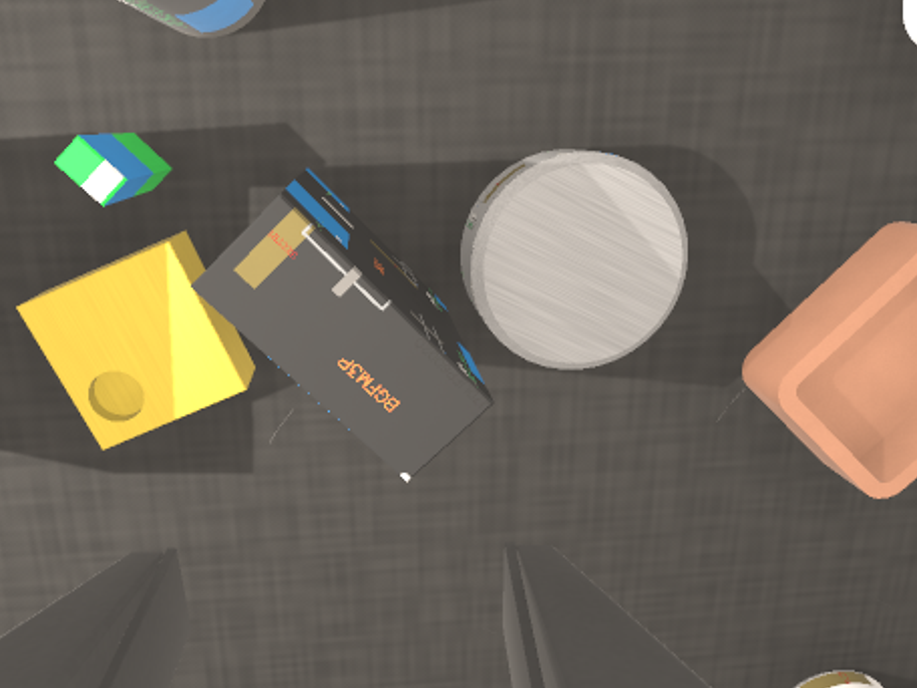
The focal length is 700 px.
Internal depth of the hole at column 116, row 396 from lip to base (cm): 0.7 cm
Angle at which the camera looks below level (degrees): 70°
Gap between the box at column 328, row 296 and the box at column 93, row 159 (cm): 3.7 cm
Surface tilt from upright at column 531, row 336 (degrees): 89°
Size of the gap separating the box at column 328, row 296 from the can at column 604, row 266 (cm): 1.1 cm
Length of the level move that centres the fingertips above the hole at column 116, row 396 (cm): 10.4 cm
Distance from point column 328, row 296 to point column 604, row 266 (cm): 12.7 cm
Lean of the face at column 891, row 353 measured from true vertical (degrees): 90°
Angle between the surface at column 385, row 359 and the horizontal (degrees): 0°
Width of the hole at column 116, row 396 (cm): 2.1 cm
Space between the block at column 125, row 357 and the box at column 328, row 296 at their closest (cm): 2.5 cm
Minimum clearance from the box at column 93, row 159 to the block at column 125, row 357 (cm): 1.9 cm
